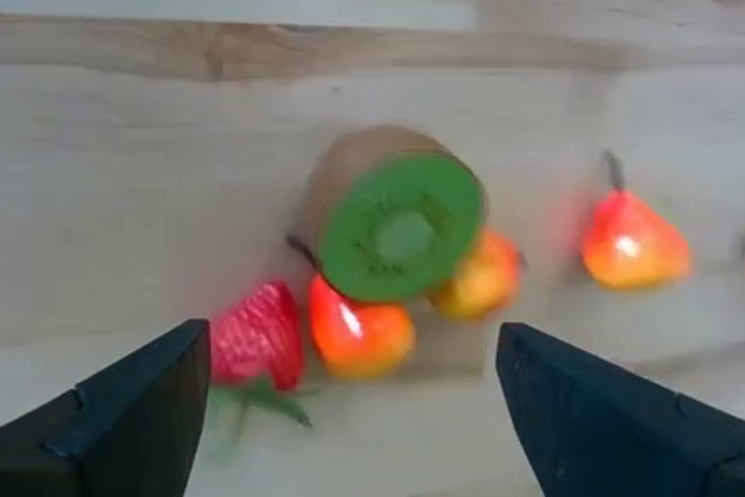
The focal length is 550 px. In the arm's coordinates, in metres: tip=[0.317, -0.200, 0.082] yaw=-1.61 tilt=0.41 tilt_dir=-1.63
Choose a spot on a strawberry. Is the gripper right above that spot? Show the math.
Strawberry: at (257, 336)
Going straight down, the gripper lands at: (248, 245)
Error right in the picture ≈ -0.006 m
Error up in the picture ≈ -0.018 m
Picture right, in the arm's axes = (cos(yaw), sin(yaw)) = (cos(-1.61), sin(-1.61)) = (-0.039, -0.999)
Picture up, in the arm's axes = (-sin(yaw), cos(yaw)) = (0.999, -0.039)
Move = error right · picture right + error up · picture up = -0.006 · (-0.039, -0.999) + (-0.018) · (0.999, -0.039) = (-0.018, 0.007) m
New position = tip + move = (0.317, -0.200) + (-0.018, 0.007) = (0.299, -0.193) m
Length of the move = √((-0.018)² + 0.007²) = 0.019 m
Lined up (within 0.02 m)? 0.019 < 0.02, so yes
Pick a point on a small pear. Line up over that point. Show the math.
Small pear: at (628, 244)
Going straight down, the gripper lands at: (248, 245)
Error right in the picture ≈ 0.127 m
Error up in the picture ≈ -0.008 m
Picture right, in the arm's axes = (cos(yaw), sin(yaw)) = (cos(-1.61), sin(-1.61)) = (-0.039, -0.999)
Picture up, in the arm's axes = (-sin(yaw), cos(yaw)) = (0.999, -0.039)
Move = error right · picture right + error up · picture up = 0.127 · (-0.039, -0.999) + (-0.008) · (0.999, -0.039) = (-0.013, -0.127) m
New position = tip + move = (0.317, -0.200) + (-0.013, -0.127) = (0.304, -0.327) m
Length of the move = √((-0.013)² + (-0.127)²) = 0.128 m
Lined up before the move (within 0.02 m)? 0.128 ≥ 0.02, so no
